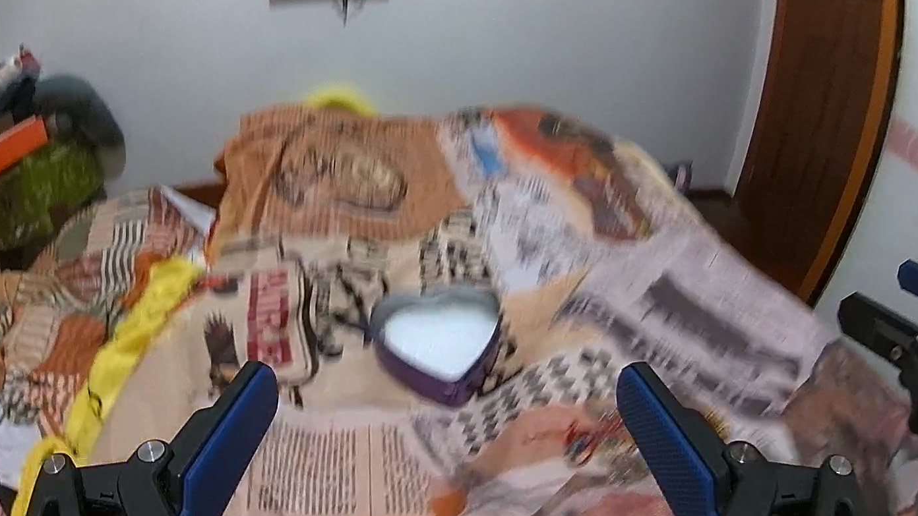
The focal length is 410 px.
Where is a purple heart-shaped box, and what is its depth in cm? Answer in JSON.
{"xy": [450, 392], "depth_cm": 26.2}
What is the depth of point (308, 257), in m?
0.50
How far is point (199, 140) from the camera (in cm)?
126.7
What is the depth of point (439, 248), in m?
0.41
